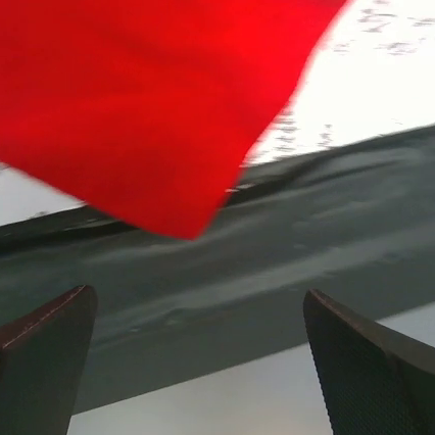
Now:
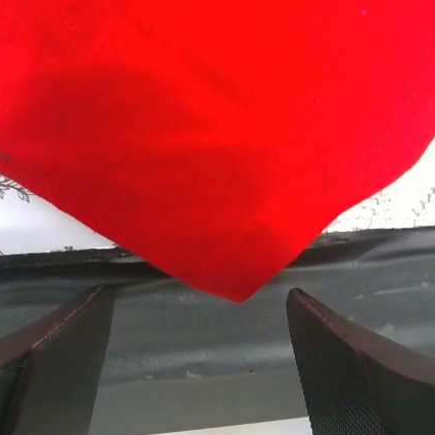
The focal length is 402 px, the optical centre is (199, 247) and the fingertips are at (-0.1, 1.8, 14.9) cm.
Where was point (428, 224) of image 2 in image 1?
[338, 144]
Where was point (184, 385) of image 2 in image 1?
[169, 334]
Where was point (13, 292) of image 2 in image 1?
[2, 266]
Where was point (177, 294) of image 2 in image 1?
[146, 244]
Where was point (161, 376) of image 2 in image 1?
[146, 327]
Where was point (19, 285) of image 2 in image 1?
[7, 258]
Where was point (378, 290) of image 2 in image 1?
[313, 214]
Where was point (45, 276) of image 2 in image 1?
[28, 246]
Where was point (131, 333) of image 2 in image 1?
[112, 289]
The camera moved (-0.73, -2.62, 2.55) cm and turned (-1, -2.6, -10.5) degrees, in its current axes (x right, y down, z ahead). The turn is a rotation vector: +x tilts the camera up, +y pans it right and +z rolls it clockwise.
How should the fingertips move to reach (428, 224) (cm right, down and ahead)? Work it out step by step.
Same point in image 1: (338, 144)
Lens distortion: small
With the camera's turn undone = (338, 144) rotated by (1, 2.6, 10.5) degrees = (377, 164)
Parallax in y = 164 - 224 = -60 px
Pixels from centre = 164 - 247 = -83 px
Depth = (focal length * move down - pixels from centre * move ahead) / parallax = (402 * (-2.62) - (-83) * 2.55) / (-60) = (-1053.24 - (-211.65)) / (-60) = -841.59 / (-60) = 14.0 cm
Right of the camera = (x - centre x) * depth / focal length = (428 - 199) * 14.0 / 402 = 8.0 cm
Down from the camera = (y - centre y) * depth / focal length = (224 - 247) * 14.0 / 402 = -0.8 cm
Offset = (right, down, depth) - fingertips = (8.0, -0.8, 14.0) - (-0.1, 1.8, 14.9) = (8.1, -2.6, -0.9) cm
Between the fingers? no
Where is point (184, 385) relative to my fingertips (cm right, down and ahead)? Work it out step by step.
Same point in image 1: (169, 334)
Lens distortion: small
With the camera's turn undone = (169, 334) rotated by (1, 2.6, 10.5) degrees = (173, 321)
Parallax in y = 321 - 385 = -64 px
Pixels from centre = 321 - 247 = 74 px
Depth = (focal length * move down - pixels from centre * move ahead) / parallax = (402 * (-2.62) - 74 * 2.55) / (-64) = (-1053.24 - 188.7) / (-64) = -1241.94 / (-64) = 19.4 cm
Right of the camera = (x - centre x) * depth / focal length = (184 - 199) * 19.4 / 402 = -0.7 cm
Down from the camera = (y - centre y) * depth / focal length = (385 - 247) * 19.4 / 402 = 6.7 cm
Offset = (right, down, depth) - fingertips = (-0.7, 6.7, 19.4) - (-0.1, 1.8, 14.9) = (-0.6, 4.9, 4.5) cm
Between the fingers? no
